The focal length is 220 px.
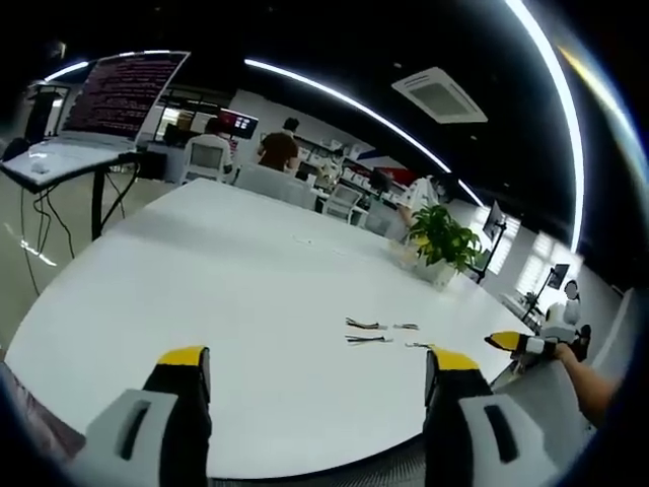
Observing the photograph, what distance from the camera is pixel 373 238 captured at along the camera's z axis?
126.8cm

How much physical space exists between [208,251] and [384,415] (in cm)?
39.9

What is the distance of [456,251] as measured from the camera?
762 millimetres

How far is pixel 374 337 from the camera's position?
34.2 cm

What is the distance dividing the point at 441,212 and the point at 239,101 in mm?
5518

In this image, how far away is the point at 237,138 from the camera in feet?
9.121

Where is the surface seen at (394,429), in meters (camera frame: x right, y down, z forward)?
(0.083, 0.203, 0.172)

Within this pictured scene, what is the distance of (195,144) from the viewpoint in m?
1.768

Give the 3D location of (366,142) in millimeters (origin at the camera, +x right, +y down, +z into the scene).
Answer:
(1239, -3061, 5338)

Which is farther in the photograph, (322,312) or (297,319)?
(322,312)

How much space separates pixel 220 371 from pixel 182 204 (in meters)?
0.548

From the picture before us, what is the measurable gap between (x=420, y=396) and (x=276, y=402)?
0.205 meters

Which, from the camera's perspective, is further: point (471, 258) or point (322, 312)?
point (471, 258)

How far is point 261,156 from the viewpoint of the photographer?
2.329 meters

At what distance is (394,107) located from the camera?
3003 millimetres

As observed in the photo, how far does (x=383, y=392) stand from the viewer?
22.7 centimetres

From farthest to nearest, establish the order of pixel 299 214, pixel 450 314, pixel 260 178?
pixel 260 178 > pixel 299 214 > pixel 450 314
